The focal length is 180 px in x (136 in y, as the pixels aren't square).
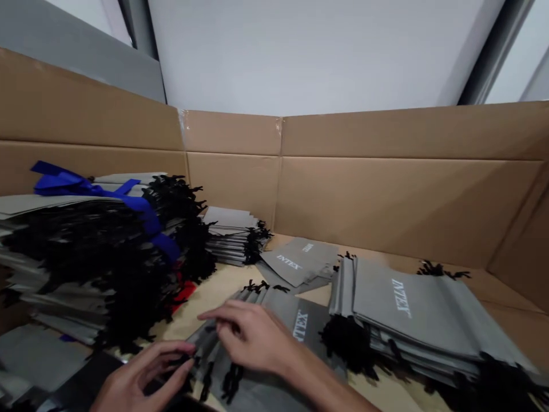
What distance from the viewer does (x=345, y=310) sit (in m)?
0.30

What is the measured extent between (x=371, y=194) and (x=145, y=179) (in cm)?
66.4

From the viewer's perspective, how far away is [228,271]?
0.53 meters

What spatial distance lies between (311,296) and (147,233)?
40.9 centimetres

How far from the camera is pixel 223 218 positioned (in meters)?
0.70

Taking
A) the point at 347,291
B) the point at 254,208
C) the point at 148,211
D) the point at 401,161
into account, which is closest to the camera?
the point at 148,211

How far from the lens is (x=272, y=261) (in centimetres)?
58.1

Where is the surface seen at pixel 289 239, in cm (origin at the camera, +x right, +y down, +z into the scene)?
(6.1, 18.6, 77.1)

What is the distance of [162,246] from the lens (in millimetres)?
343

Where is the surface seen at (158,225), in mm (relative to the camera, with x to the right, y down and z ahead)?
(-213, 48, 317)

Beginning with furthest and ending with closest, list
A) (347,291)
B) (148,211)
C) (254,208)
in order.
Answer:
(254,208) → (347,291) → (148,211)

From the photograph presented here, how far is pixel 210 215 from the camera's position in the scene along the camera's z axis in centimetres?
70.3

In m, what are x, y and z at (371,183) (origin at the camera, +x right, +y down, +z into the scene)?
(0.328, -0.102, 0.636)

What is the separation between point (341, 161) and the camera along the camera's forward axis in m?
0.64

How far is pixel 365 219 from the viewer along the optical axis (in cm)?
68.6

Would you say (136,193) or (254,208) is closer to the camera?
(136,193)

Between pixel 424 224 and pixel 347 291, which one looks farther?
pixel 424 224

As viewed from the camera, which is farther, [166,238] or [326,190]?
[326,190]

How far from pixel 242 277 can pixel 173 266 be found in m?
0.20

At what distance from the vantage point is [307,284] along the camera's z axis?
1.620 feet

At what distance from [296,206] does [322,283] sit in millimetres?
374

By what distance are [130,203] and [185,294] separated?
321mm

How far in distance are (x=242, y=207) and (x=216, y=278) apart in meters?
0.37
